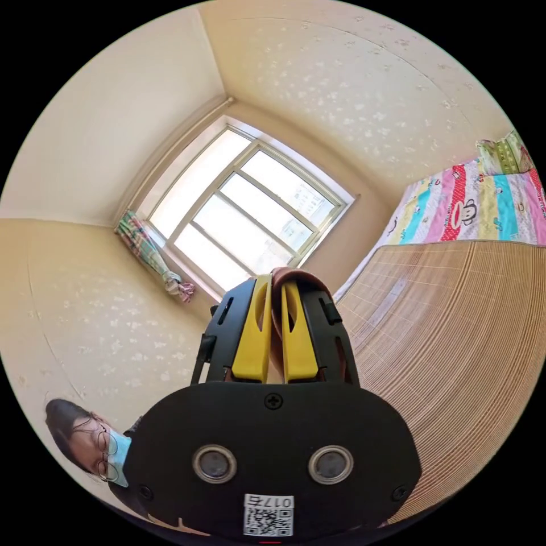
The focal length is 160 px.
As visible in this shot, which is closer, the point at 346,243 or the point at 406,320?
the point at 406,320

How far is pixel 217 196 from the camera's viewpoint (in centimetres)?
180.2

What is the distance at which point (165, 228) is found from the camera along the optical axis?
6.174 feet

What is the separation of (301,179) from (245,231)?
37.59 inches

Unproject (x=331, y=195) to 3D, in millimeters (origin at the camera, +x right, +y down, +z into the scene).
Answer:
(722, -984, 1633)

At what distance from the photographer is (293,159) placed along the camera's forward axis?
5.135ft

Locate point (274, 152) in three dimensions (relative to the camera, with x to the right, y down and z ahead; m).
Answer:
(0.062, -1.587, 1.622)

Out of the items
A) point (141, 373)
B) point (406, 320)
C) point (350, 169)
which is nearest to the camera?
point (406, 320)

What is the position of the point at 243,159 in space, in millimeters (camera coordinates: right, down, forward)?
(-353, -1563, 1712)

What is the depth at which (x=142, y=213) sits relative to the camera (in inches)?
66.34

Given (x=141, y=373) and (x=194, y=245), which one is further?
(x=194, y=245)

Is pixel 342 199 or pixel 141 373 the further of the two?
pixel 342 199

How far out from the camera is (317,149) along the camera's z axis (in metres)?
1.38

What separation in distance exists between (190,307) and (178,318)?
260 millimetres

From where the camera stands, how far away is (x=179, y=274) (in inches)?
66.91

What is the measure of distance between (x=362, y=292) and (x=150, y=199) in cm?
263.8

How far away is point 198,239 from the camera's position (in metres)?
1.89

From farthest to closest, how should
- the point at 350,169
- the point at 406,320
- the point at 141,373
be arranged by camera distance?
the point at 350,169 → the point at 141,373 → the point at 406,320

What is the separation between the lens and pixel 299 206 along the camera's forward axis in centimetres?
177.7

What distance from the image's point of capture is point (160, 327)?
1222mm

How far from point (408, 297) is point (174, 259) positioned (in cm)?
219.9

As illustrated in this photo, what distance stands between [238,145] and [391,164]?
1.91m

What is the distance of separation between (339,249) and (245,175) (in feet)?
4.80
